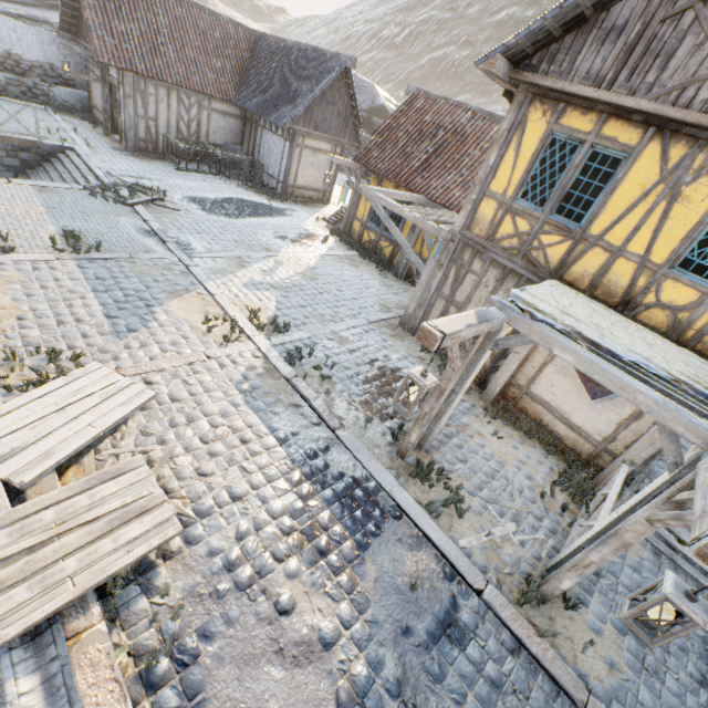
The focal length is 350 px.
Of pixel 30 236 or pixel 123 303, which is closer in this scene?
pixel 123 303

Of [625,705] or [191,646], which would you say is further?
[625,705]

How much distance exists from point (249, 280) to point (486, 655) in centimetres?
894

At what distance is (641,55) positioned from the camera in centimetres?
552

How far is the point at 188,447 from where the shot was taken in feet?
16.8

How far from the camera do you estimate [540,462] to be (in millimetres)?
7309

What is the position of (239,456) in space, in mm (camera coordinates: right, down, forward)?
(-1697, 1516, 5246)

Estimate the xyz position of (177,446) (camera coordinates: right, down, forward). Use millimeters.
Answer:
(-2496, 1307, 5008)

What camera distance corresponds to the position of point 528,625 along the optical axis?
454cm

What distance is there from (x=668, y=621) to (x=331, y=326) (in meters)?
7.49

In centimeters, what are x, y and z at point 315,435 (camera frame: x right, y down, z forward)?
(-65, 138, 602)

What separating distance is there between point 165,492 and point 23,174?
1590 centimetres

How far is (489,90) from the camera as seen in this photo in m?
79.1

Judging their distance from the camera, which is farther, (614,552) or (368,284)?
(368,284)

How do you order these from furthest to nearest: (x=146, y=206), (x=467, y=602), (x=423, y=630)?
(x=146, y=206) > (x=467, y=602) > (x=423, y=630)

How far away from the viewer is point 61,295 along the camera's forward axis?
268 inches

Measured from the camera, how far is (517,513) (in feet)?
19.7

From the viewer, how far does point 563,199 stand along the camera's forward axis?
6.83m

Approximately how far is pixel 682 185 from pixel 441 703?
792 centimetres

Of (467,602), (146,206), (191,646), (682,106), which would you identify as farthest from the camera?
(146,206)

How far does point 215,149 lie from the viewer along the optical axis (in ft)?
53.2

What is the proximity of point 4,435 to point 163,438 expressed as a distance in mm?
1681

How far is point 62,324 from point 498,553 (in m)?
8.14
